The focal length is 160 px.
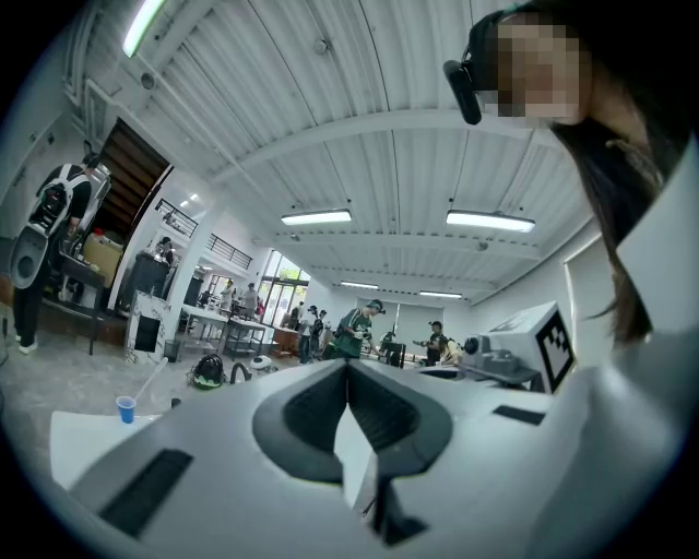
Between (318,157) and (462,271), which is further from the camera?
(462,271)

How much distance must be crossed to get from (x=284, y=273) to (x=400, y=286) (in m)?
3.544

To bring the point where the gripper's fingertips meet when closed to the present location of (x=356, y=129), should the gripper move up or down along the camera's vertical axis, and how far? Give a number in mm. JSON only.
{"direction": "up", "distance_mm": 1349}

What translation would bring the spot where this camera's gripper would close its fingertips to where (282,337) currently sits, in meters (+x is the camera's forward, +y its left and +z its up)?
(3.910, 1.705, -1.490)

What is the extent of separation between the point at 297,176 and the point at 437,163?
1709mm

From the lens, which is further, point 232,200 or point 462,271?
point 462,271

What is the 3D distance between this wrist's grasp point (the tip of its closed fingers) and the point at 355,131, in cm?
169.2

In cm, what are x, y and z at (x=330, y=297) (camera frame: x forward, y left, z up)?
(495.4, 50.7, -55.6)

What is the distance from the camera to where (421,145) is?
1.264m

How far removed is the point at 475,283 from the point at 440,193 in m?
3.189

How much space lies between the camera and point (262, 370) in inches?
101.32

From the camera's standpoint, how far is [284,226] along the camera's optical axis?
3.238 meters

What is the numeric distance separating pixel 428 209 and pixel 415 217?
0.260 metres

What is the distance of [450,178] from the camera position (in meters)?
1.500

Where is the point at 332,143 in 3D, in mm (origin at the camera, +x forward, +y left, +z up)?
(1447, 153, 1441)

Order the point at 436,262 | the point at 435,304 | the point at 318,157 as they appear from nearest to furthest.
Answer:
the point at 318,157 → the point at 436,262 → the point at 435,304

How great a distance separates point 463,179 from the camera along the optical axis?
4.771 feet

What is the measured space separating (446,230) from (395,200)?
1022mm

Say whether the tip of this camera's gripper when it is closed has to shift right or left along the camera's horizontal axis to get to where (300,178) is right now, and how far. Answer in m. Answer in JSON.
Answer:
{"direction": "left", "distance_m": 0.631}

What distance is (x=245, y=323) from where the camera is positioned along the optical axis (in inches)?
113.09

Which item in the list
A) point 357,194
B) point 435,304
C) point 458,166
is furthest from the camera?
point 435,304

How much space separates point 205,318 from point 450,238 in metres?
4.169

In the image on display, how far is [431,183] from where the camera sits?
1650 millimetres

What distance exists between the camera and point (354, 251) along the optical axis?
3.705 m

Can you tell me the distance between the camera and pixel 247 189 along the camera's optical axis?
89.47 inches

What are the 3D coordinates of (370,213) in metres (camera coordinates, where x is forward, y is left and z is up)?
(2.422, -0.367, 1.020)

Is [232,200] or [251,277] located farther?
[251,277]
